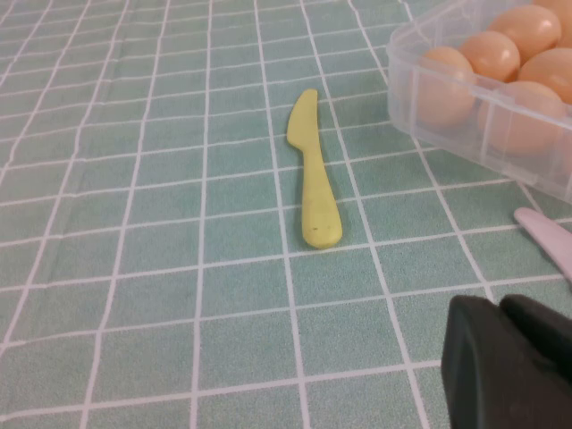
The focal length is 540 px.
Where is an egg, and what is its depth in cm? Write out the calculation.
Pixel: (492, 53)
Edge pixels: (461, 46), (520, 62)
Size in pixels = sqrt((520 - 461)**2 + (62 - 46)**2) = 61 px
Real size ~ 3.9 cm
Distance from the camera = focal length * real size / size in pixels = 540 * 3.9 / 61 = 34.5 cm
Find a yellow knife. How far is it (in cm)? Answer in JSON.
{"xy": [320, 214], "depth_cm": 30.5}
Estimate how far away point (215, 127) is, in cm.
40.3
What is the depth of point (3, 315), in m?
0.287
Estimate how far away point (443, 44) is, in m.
0.383
